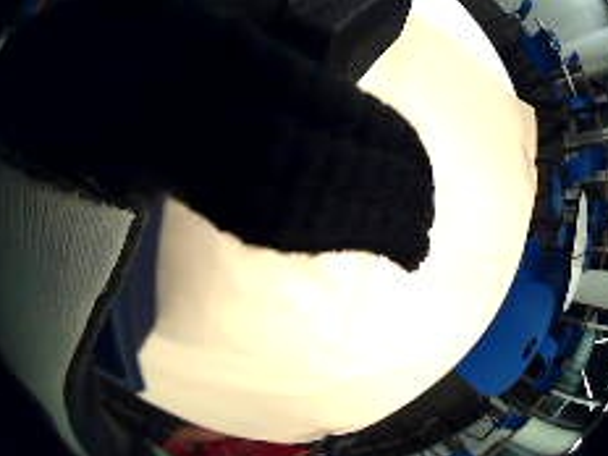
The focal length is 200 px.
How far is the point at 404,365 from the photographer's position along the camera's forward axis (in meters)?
0.27

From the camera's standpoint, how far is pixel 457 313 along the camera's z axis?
0.918ft

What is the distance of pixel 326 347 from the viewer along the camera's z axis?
9.42 inches

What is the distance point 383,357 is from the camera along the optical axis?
0.850 feet

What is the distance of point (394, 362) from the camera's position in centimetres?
26.2

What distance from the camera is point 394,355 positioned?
0.858 feet

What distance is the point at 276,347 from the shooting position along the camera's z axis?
226mm

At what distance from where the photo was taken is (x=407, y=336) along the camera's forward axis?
0.26 m

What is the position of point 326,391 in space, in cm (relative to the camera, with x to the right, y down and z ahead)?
(3.0, 25.5, 25.1)

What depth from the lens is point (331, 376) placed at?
0.816 ft
